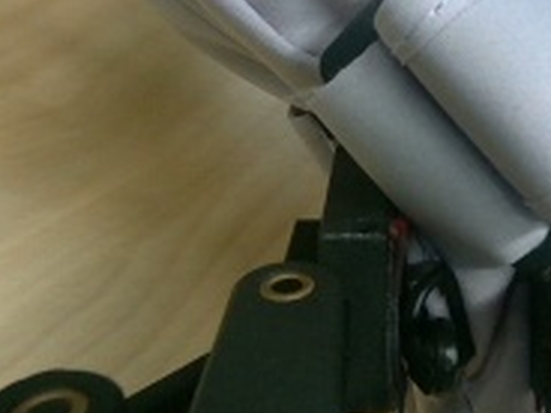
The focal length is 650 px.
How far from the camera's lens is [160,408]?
73mm

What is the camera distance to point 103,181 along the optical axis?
0.200 meters

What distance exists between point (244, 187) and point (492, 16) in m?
0.141

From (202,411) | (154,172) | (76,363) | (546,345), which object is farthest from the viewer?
(154,172)

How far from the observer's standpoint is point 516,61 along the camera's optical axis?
6.8 cm

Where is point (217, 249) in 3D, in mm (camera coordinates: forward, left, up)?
(197, 16, -12)

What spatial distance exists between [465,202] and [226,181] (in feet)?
0.443

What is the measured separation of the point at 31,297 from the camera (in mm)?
187

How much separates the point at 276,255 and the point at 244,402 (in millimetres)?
140

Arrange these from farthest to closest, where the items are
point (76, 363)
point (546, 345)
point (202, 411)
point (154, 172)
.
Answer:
1. point (154, 172)
2. point (76, 363)
3. point (546, 345)
4. point (202, 411)

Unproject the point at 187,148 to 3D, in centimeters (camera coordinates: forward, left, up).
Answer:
(20.7, 2.6, 1.8)

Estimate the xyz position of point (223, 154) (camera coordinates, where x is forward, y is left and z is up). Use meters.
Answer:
(0.207, 0.015, 0.017)

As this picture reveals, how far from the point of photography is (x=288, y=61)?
0.284 ft

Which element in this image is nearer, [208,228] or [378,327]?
[378,327]

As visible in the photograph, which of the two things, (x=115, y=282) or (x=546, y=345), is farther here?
(x=115, y=282)

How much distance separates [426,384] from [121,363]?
0.388ft

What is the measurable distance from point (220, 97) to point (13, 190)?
0.213 ft

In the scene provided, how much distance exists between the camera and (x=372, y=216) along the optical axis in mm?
82

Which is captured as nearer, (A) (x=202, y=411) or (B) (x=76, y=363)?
(A) (x=202, y=411)

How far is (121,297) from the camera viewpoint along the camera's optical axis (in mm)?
190

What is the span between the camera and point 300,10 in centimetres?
8.4

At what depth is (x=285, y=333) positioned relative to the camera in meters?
0.067
